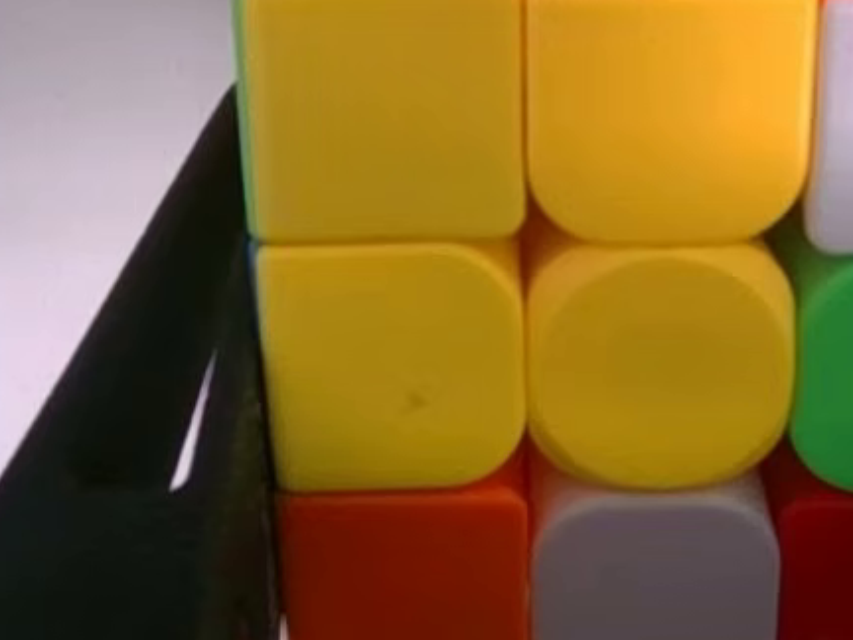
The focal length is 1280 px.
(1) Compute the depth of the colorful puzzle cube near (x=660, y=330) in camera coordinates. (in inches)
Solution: It's roughly 3.9 inches from the lens.
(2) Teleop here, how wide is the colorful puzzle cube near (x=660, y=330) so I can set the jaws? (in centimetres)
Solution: About 2.1 centimetres.
